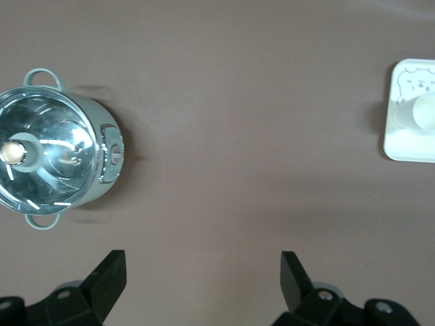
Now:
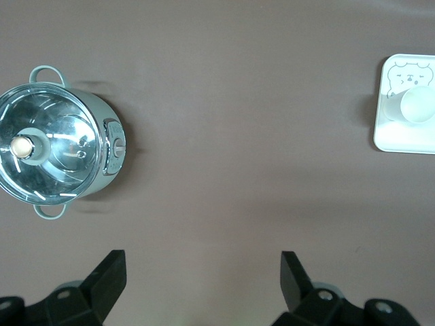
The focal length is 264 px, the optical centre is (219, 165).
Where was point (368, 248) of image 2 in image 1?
[378, 262]
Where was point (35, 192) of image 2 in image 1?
[27, 201]
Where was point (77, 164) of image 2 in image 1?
[74, 172]
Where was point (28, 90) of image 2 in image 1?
[23, 94]
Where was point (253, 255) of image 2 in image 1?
[256, 268]
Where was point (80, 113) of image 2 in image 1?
[77, 118]
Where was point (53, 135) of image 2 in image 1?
[48, 141]
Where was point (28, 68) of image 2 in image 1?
[23, 71]
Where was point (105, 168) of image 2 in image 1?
[101, 175]
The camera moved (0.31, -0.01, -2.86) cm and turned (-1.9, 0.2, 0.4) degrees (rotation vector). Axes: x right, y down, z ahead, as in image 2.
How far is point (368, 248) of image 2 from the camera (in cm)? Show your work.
In image 1: (378, 262)
Lens distortion: small
With the camera's turn undone = (378, 262) rotated by (1.9, -0.2, -0.4) degrees = (376, 251)
Shift in x = 376 − 368 = 8 px, too small to triangulate
Estimated depth ≈ 65.5 cm
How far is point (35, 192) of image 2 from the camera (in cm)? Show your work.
In image 1: (27, 201)
Lens distortion: small
With the camera's turn undone = (27, 201) rotated by (1.9, -0.2, -0.4) degrees = (27, 194)
Shift in x = 27 − 35 = -8 px, too small to triangulate
Estimated depth ≈ 55.3 cm
